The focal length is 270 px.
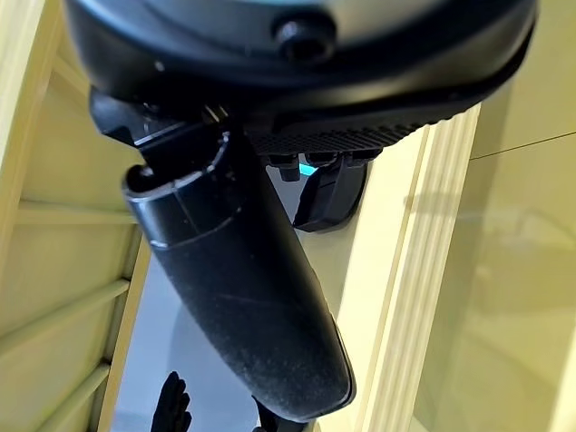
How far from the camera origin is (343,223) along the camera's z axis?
43.8 cm

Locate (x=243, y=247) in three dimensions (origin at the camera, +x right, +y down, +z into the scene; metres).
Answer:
(-0.010, 0.007, 0.063)

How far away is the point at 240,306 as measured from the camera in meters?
0.067

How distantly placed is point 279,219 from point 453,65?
0.154ft

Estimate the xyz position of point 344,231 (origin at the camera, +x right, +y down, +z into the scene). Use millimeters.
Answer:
(89, 25, 429)

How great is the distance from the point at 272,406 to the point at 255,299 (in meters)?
0.042

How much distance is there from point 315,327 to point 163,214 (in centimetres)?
5.0

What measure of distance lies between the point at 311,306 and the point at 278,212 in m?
0.028

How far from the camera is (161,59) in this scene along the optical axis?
4.9 cm

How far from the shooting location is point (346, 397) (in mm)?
87

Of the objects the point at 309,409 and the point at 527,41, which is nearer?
the point at 527,41

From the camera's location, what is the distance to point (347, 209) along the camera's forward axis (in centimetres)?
41.0

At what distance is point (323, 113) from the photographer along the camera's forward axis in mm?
62

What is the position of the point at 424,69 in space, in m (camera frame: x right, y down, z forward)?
(0.026, -0.027, 0.053)

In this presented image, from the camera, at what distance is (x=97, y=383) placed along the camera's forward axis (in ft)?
1.172

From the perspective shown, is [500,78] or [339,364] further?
[339,364]

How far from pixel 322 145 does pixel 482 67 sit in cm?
4.1

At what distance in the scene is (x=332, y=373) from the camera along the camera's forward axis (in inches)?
3.25

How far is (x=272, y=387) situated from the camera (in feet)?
0.260

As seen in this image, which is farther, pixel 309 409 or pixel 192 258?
pixel 309 409

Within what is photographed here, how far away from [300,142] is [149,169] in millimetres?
41
